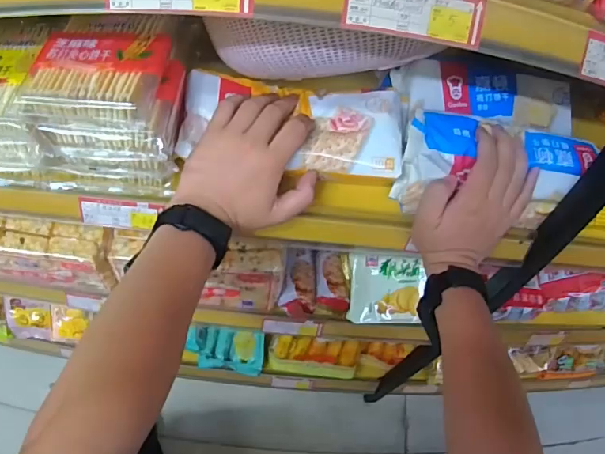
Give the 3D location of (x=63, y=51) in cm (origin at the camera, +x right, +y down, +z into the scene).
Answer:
(-21.4, -16.3, 38.6)

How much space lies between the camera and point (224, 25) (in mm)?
448

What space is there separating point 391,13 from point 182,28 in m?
0.268

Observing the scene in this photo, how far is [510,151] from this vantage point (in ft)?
1.458

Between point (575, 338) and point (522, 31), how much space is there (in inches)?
27.60

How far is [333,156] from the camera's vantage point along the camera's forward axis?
470mm

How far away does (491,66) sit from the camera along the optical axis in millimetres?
524

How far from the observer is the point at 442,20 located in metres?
0.289

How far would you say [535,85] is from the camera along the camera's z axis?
0.534 meters

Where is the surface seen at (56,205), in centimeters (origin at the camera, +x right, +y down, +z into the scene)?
(-25.7, -2.3, 46.3)

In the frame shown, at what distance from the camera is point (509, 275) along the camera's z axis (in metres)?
0.571

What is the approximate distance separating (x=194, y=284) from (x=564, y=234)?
15.63 inches

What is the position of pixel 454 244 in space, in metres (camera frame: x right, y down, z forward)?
(0.150, 0.018, 0.461)

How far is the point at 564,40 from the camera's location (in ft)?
0.982

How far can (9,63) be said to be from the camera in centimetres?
41.1

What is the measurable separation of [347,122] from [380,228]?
115 mm
